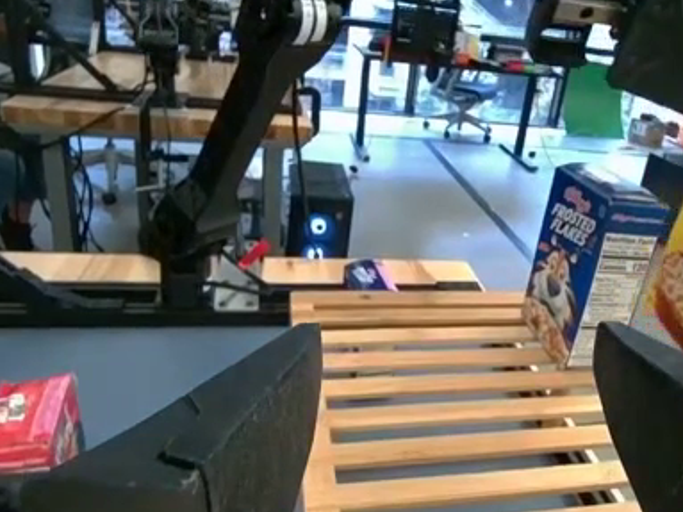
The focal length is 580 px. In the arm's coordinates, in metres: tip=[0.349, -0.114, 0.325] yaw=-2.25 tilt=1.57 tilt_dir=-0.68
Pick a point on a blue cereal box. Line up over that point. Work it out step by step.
Blue cereal box: pixel (605, 216)
Going straight down, the gripper lands: below the picture
Gap right in the picture ≈ 0.107 m
Gap up in the picture ≈ 0.238 m
Picture right, in the arm's axes = (cos(yaw), sin(yaw)) = (cos(-2.25), sin(-2.25)) = (-0.628, -0.778)
Picture up, in the arm's axes = (-sin(yaw), cos(yaw)) = (0.778, -0.628)
Move = gap right × picture right + gap up × picture up = 0.107 × (-0.628, -0.778) + 0.238 × (0.778, -0.628) = (0.118, -0.233) m
Target = tip + move = (0.349, -0.114) + (0.118, -0.233) = (0.467, -0.347) m
Distance to move = √(0.118² + (-0.233)²) = 0.261 m
Lined up already (within 0.02 m)? 0.261 ≥ 0.02, so no
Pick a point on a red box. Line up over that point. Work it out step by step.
Red box: pixel (31, 436)
Going straight down, the gripper lands: below the picture
Gap right in the picture ≈ -0.212 m
Gap up in the picture ≈ 0.184 m
Picture right, in the arm's axes = (cos(yaw), sin(yaw)) = (cos(-2.25), sin(-2.25)) = (-0.628, -0.778)
Picture up, in the arm's axes = (-sin(yaw), cos(yaw)) = (0.778, -0.628)
Move = gap right × picture right + gap up × picture up = -0.212 × (-0.628, -0.778) + 0.184 × (0.778, -0.628) = (0.276, 0.049) m
Target = tip + move = (0.349, -0.114) + (0.276, 0.049) = (0.625, -0.065) m
Distance to move = √(0.276² + 0.049²) = 0.280 m
Lined up already (within 0.02 m)? 0.280 ≥ 0.02, so no
